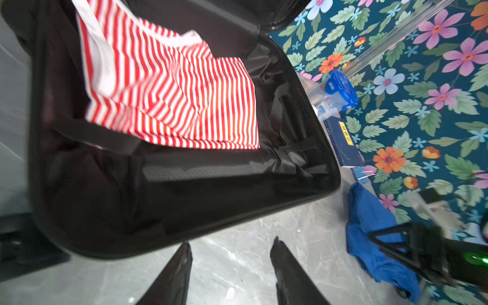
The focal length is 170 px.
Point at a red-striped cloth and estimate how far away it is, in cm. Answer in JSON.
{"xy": [175, 96], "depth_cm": 23.1}
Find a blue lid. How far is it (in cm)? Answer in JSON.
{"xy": [341, 86], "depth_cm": 36.3}
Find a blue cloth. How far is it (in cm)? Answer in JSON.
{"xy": [370, 217], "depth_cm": 45.2}
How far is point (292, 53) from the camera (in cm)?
60.0
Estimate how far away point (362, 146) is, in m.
0.691
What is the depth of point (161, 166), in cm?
21.0
